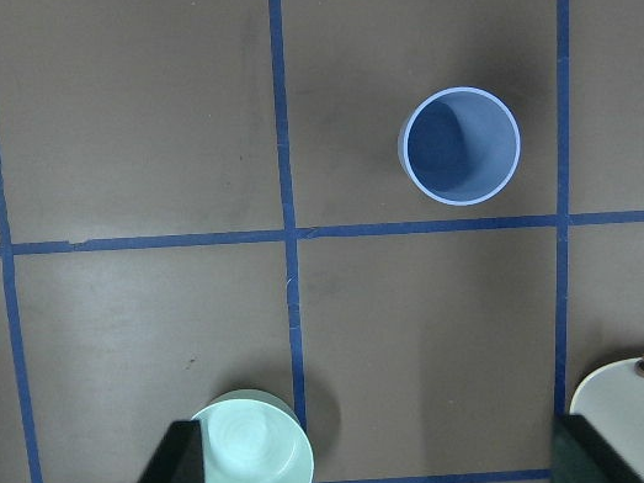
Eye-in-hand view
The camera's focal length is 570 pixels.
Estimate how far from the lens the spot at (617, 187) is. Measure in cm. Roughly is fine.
49
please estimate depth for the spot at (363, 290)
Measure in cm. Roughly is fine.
51
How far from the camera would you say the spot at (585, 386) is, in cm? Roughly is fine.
51
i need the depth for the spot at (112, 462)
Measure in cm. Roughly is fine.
53
